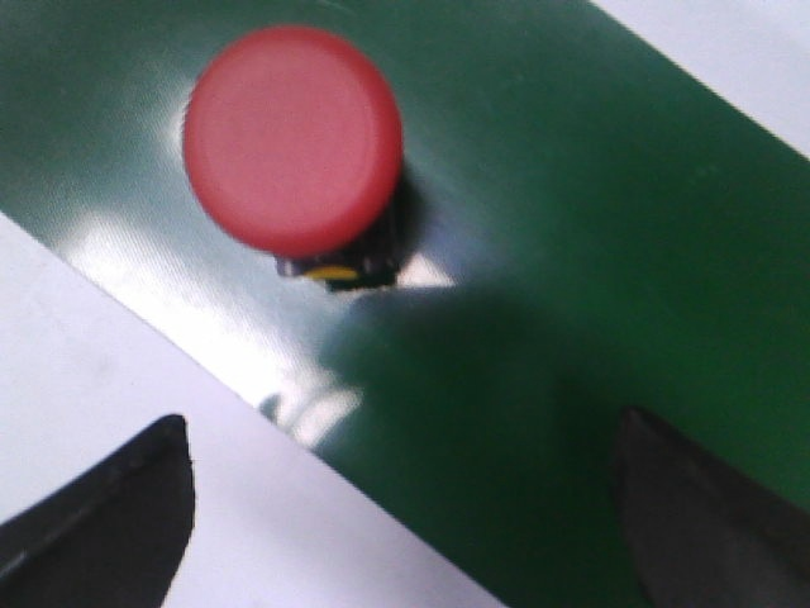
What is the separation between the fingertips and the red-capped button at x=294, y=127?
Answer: The straight-line distance between the gripper tips and the red-capped button at x=294, y=127 is 63 mm.
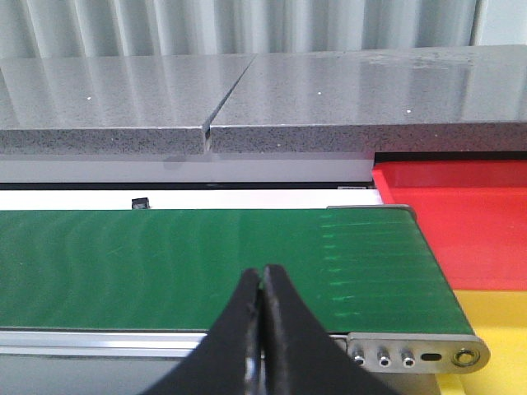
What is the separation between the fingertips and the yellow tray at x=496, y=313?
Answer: The straight-line distance between the gripper tips and the yellow tray at x=496, y=313 is 286 mm.
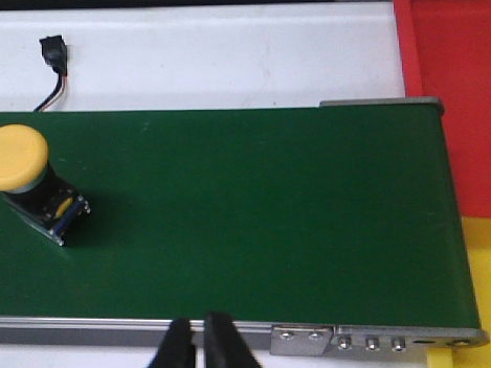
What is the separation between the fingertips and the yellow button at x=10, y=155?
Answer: The straight-line distance between the gripper tips and the yellow button at x=10, y=155 is 173 mm.
